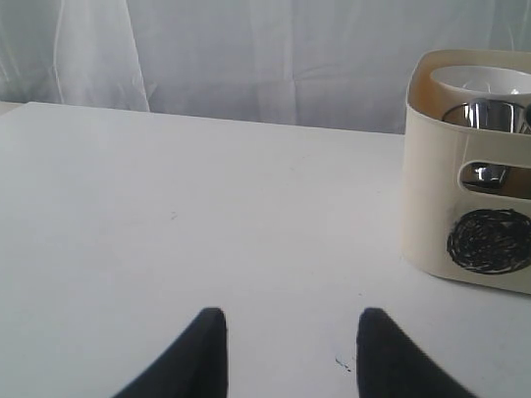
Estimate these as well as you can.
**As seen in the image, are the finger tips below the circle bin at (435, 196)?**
yes

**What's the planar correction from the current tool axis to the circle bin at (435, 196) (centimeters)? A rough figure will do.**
13cm to the right / 6cm down

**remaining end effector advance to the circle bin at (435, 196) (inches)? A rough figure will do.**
12in

